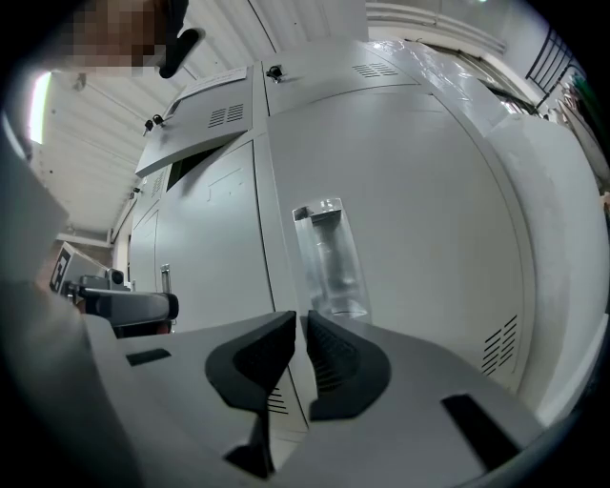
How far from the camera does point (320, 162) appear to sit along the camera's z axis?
0.494 ft

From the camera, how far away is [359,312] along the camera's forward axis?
0.12 meters

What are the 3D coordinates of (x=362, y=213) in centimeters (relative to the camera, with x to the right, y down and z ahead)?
(5.7, -2.5, 13.4)

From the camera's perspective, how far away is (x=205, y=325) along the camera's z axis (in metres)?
0.18

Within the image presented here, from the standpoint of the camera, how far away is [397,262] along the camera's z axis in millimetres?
124

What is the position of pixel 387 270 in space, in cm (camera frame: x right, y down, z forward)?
(7.9, 3.0, 12.4)

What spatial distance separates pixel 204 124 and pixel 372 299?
1.313ft

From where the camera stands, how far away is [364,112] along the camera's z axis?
0.15 m

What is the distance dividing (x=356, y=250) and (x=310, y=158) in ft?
0.38

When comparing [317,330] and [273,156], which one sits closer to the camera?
[317,330]

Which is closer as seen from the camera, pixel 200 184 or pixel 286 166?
pixel 286 166

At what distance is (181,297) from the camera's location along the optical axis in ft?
0.68

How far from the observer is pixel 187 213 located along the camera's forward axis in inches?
9.04

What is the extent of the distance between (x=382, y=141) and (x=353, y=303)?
0.18 m

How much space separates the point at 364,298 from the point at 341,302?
22 mm

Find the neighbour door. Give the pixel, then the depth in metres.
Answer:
[419, 211], 0.111 metres

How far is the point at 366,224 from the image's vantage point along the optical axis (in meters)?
0.13
